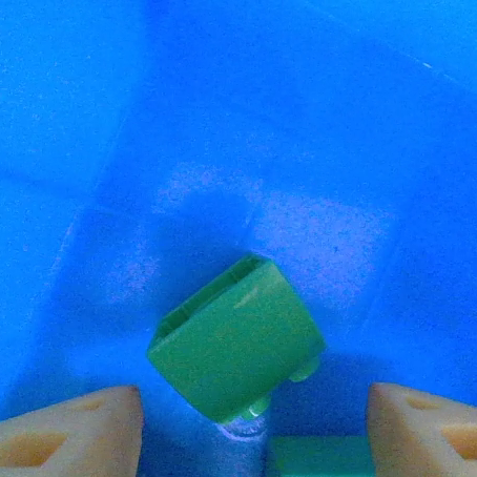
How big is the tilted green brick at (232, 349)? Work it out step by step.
Real size ≈ 3.2 cm
Opposite edges: (178, 391), (300, 299)
Size in the image = √((300 − 178)² + (391 − 299)²) = 153 px
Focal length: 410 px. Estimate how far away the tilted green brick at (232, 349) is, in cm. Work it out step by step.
Depth = focal length × real size / size in the image = 410 × 3.2 / 153 = 8.6 cm
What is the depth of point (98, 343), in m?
0.11
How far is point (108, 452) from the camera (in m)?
0.07
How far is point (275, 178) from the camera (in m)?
0.11
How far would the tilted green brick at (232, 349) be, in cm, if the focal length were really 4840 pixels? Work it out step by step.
Depth = focal length × real size / size in the image = 4840 × 3.2 / 153 = 101.2 cm
